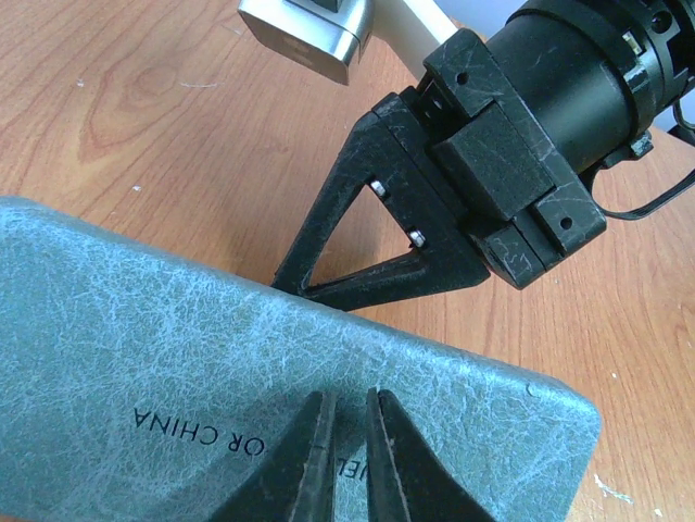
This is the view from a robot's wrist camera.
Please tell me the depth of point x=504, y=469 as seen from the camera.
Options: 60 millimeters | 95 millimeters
95 millimeters

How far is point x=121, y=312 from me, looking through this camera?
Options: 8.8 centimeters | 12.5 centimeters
8.8 centimeters

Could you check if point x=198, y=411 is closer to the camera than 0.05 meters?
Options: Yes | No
No

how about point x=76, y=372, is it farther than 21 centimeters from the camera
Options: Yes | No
No

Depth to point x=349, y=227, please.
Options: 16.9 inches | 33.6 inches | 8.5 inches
8.5 inches

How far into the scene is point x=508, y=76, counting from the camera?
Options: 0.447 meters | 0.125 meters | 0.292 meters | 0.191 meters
0.125 meters

